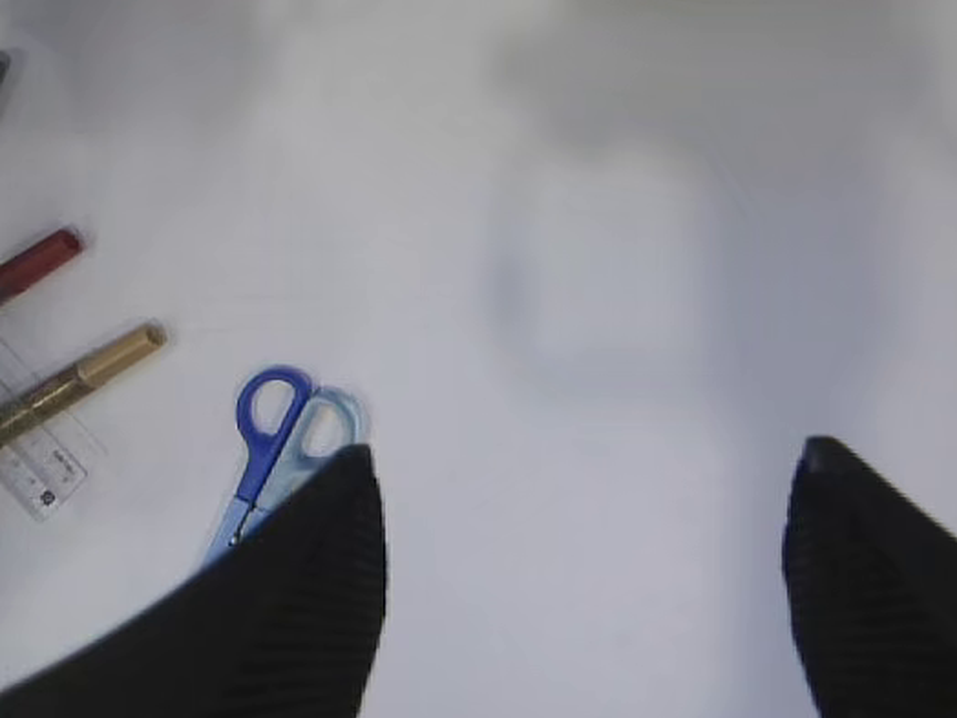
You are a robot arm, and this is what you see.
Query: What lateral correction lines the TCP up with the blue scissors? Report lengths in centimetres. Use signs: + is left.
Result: 11.9
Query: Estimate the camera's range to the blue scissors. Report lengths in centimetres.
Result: 37.2
